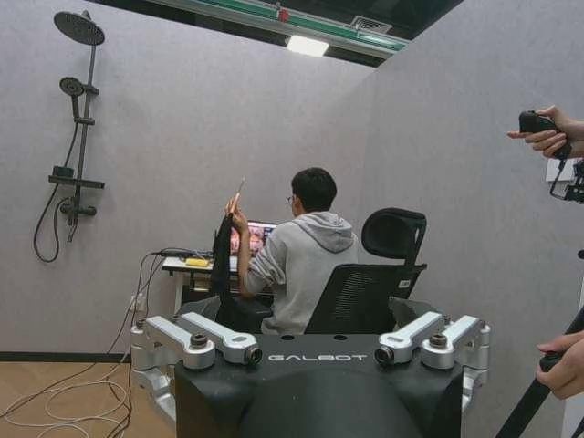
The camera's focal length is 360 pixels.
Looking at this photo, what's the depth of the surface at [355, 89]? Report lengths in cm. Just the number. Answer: 251.6
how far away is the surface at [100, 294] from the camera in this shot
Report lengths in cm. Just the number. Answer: 220.7
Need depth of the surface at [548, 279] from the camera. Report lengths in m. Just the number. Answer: 1.167
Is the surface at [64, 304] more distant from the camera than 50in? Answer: yes
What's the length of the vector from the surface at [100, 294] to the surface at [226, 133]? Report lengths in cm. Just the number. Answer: 128.6
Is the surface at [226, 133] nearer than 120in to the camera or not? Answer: yes
